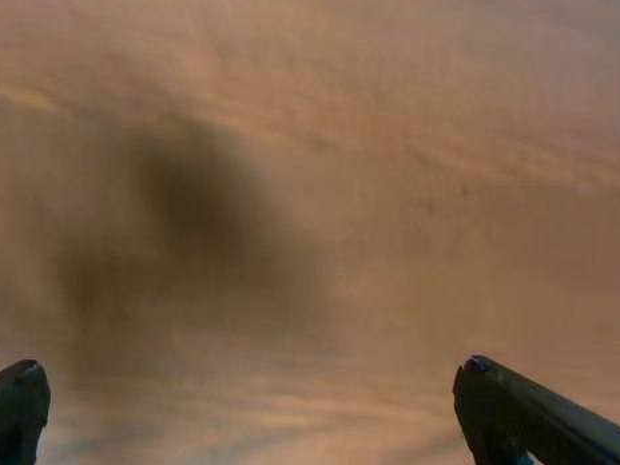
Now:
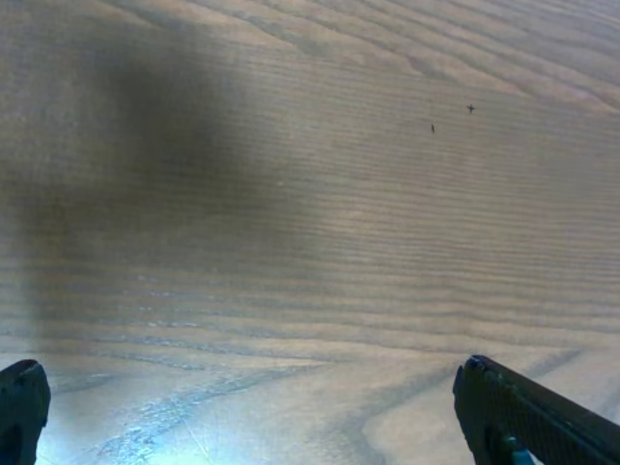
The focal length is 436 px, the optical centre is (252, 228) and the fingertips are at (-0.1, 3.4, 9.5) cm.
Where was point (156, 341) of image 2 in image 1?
[189, 399]
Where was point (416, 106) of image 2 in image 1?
[414, 189]
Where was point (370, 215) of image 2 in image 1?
[377, 286]
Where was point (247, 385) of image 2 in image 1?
[272, 440]
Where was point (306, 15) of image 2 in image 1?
[314, 114]
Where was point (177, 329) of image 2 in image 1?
[207, 387]
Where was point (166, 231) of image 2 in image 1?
[197, 301]
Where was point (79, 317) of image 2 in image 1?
[122, 376]
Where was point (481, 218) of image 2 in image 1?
[483, 288]
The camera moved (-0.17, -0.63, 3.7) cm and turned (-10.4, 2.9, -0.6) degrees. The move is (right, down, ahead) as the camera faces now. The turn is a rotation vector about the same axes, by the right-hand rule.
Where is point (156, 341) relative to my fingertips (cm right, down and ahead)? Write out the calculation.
Same point in image 1: (189, 399)
Lens distortion: small
Corrected for the turn = (189, 399) rotated by (10.4, -2.9, 0.6) degrees = (169, 313)
Disparity in y = 313 − 341 = -28 px
Pixels from centre = 313 − 228 = 85 px
Depth = (focal length × move down − pixels from centre × move ahead) ÷ disparity = (436 × (-0.63) − 85 × 3.7) ÷ (-28) = (-274.68 − 314.5) ÷ (-28) = -589.18 ÷ (-28) = 21.0 cm
Right of the camera = (x − centre x) × depth ÷ focal length = (156 − 252) × 21.0 ÷ 436 = -4.6 cm
Down from the camera = (y − centre y) × depth ÷ focal length = (341 − 228) × 21.0 ÷ 436 = 5.4 cm
Offset = (right, down, depth) − fingertips = (-4.6, 5.4, 21.0) − (-0.1, 3.4, 9.5) = (-4.5, 2.0, 11.5) cm
Would the fingertips close on that exact spot? no
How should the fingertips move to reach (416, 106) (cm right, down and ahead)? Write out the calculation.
Same point in image 1: (414, 189)
Lens distortion: small
Corrected for the turn = (414, 189) rotated by (10.4, -2.9, 0.6) degrees = (395, 110)
Disparity in x = 395 − 416 = -21 px
Pixels from centre = 395 − 252 = 143 px
Depth = (focal length × move right − pixels from centre × move ahead) ÷ disparity = (436 × (-0.17) − 143 × 3.7) ÷ (-21) = (-74.12 − 529.1) ÷ (-21) = -603.22 ÷ (-21) = 28.7 cm
Right of the camera = (x − centre x) × depth ÷ focal length = (416 − 252) × 28.7 ÷ 436 = 10.8 cm
Down from the camera = (y − centre y) × depth ÷ focal length = (106 − 228) × 28.7 ÷ 436 = -8.0 cm
Offset = (right, down, depth) − fingertips = (10.8, -8.0, 28.7) − (-0.1, 3.4, 9.5) = (10.9, -11.4, 19.2) cm
Would the fingertips close on that exact spot? no
